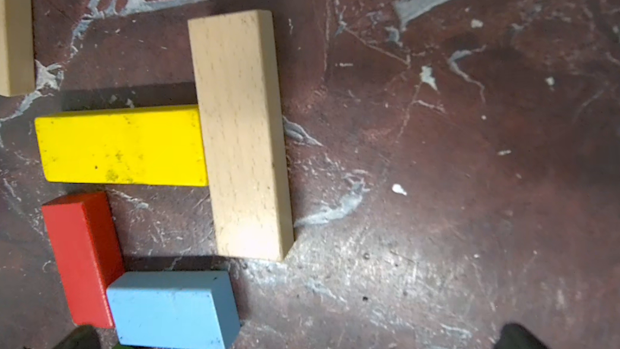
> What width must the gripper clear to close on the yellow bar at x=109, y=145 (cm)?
around 3.1 centimetres
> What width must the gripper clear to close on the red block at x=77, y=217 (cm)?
around 3.1 centimetres
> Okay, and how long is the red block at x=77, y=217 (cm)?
around 6.3 centimetres
